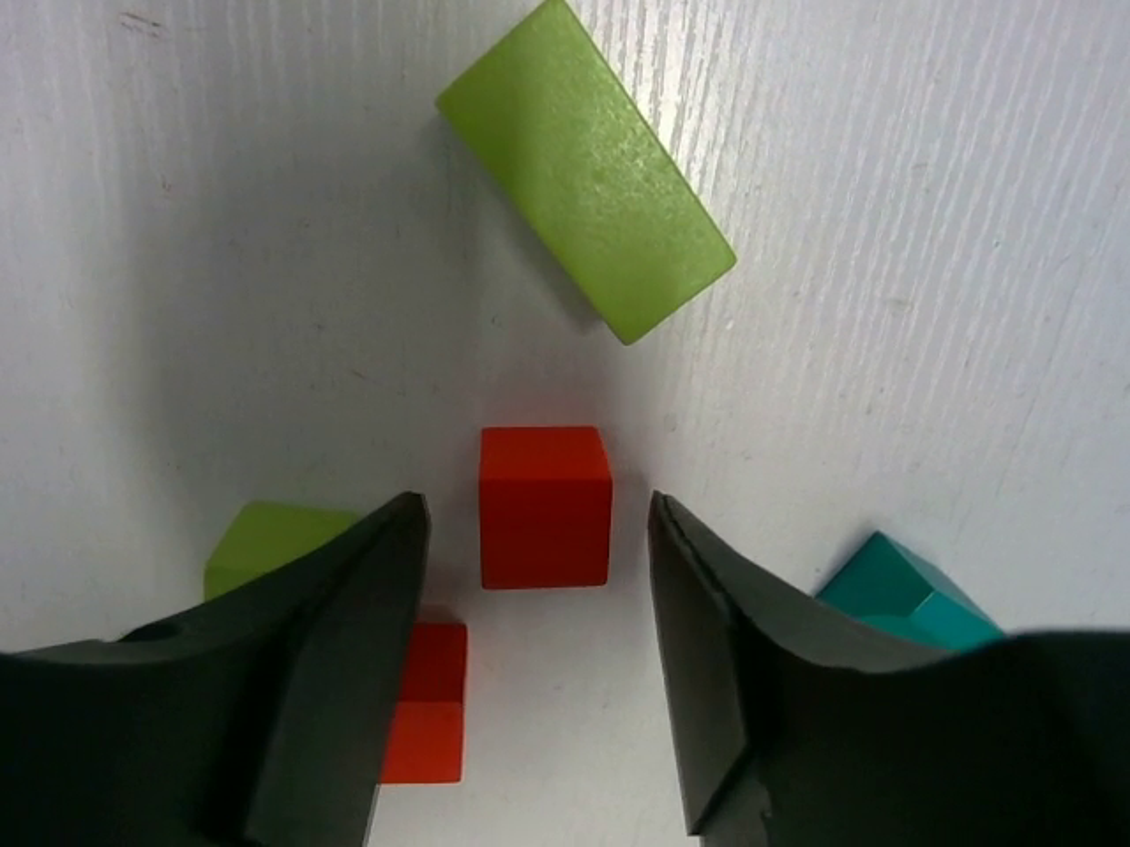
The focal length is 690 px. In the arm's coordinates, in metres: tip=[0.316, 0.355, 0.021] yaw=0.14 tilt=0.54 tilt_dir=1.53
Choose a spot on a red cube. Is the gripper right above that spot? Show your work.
Red cube: at (542, 477)
Spot straight below the gripper: (536, 510)
Offset right in the image: about 0.000 m
Offset up in the image: about 0.015 m
Image right, in the arm's axes = (cos(yaw), sin(yaw)) = (cos(0.14), sin(0.14)) = (0.990, 0.140)
Image up, in the arm's axes = (-sin(yaw), cos(yaw)) = (-0.140, 0.990)
Move = offset right * image right + offset up * image up = 0.000 * (0.990, 0.140) + 0.015 * (-0.140, 0.990) = (-0.002, 0.015) m
Goal = tip + move = (0.316, 0.355) + (-0.002, 0.015) = (0.314, 0.370) m
Length of the move = sqrt((-0.002)^2 + 0.015^2) = 0.015 m
Lined up (within 0.02 m)? 0.015 < 0.02, so yes
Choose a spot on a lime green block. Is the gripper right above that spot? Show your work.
Lime green block: at (542, 110)
Spot straight below the gripper: (536, 510)
Offset right in the image: about 0.001 m
Offset up in the image: about 0.078 m
Image right, in the arm's axes = (cos(yaw), sin(yaw)) = (cos(0.14), sin(0.14)) = (0.990, 0.140)
Image up, in the arm's axes = (-sin(yaw), cos(yaw)) = (-0.140, 0.990)
Move = offset right * image right + offset up * image up = 0.001 * (0.990, 0.140) + 0.078 * (-0.140, 0.990) = (-0.010, 0.077) m
Goal = tip + move = (0.316, 0.355) + (-0.010, 0.077) = (0.306, 0.432) m
Length of the move = sqrt((-0.010)^2 + 0.077^2) = 0.078 m
Lined up (within 0.02 m)? 0.078 >= 0.02, so no
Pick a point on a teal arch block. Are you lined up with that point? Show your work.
Teal arch block: at (888, 586)
Spot straight below the gripper: (536, 510)
Offset right in the image: about 0.080 m
Offset up in the image: about -0.019 m
Image right, in the arm's axes = (cos(yaw), sin(yaw)) = (cos(0.14), sin(0.14)) = (0.990, 0.140)
Image up, in the arm's axes = (-sin(yaw), cos(yaw)) = (-0.140, 0.990)
Move = offset right * image right + offset up * image up = 0.080 * (0.990, 0.140) + (-0.019) * (-0.140, 0.990) = (0.082, -0.008) m
Goal = tip + move = (0.316, 0.355) + (0.082, -0.008) = (0.398, 0.347) m
Length of the move = sqrt(0.082^2 + (-0.008)^2) = 0.082 m
Lined up (within 0.02 m)? 0.082 >= 0.02, so no
